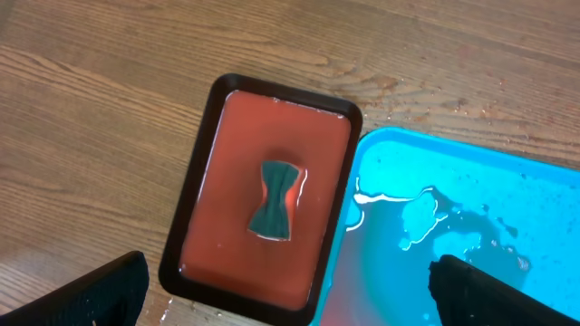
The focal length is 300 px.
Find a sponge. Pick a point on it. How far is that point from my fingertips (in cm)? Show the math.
Where the fingertips would meet: at (288, 267), depth ≈ 9.5 cm
Sponge: at (270, 223), depth ≈ 34.7 cm
Ahead = object depth - fingertip depth = 34.7 - 9.5 = 25.2 cm
Right of the fingertips ≈ -2.3 cm
Down from the fingertips ≈ 3.6 cm
Total distance = √(ahead² + right² + down²) = √(25.2² + (-2.3)² + 3.6²) = 25.6 cm
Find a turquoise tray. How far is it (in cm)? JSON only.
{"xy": [459, 199], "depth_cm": 36.3}
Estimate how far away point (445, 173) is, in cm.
36.8
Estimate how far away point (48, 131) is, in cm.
40.8
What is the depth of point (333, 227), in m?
0.36
